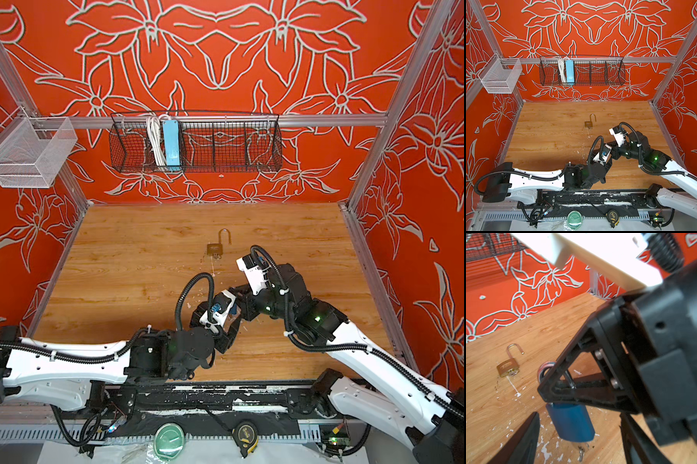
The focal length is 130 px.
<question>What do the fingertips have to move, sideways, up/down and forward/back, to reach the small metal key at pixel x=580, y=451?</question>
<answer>6 millimeters to the right, 209 millimeters down, 80 millimeters forward</answer>
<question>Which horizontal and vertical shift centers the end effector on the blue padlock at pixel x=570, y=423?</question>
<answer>6 millimeters to the left, 28 millimeters down</answer>
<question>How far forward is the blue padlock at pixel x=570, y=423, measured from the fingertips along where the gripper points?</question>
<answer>Approximately 16 millimeters</answer>
